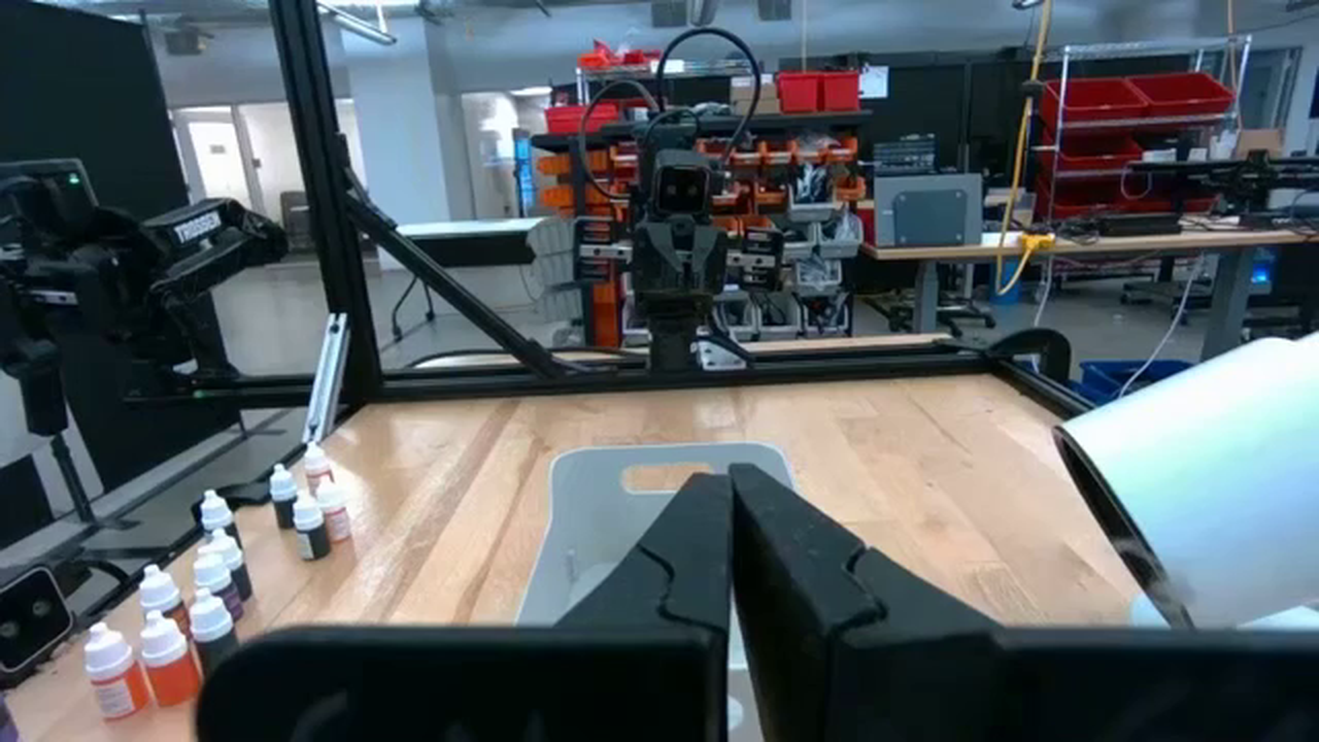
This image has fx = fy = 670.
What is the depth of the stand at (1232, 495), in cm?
26.2
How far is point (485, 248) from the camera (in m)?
2.844
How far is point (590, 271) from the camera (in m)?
0.610
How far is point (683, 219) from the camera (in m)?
0.588
